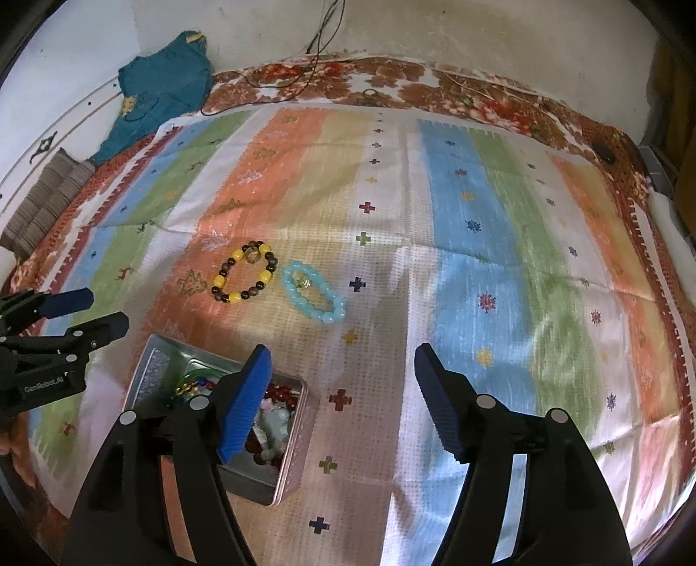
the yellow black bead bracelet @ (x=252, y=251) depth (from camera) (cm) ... 30
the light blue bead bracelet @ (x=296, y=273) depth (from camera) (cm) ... 28
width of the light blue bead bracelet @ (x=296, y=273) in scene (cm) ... 4
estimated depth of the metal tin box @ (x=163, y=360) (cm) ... 19
